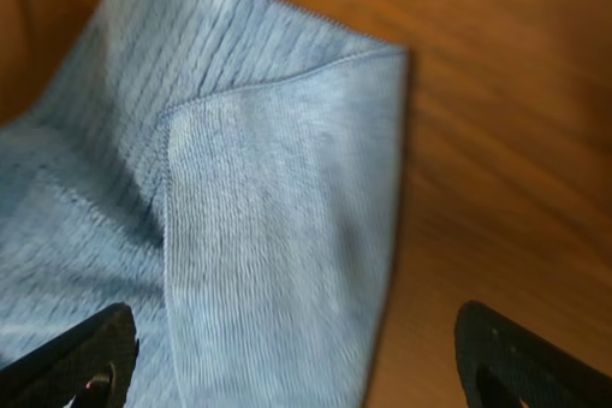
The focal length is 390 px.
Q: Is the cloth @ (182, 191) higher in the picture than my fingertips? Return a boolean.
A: true
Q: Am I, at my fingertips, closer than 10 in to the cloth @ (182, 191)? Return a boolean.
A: true
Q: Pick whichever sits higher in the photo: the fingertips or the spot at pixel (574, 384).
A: the fingertips
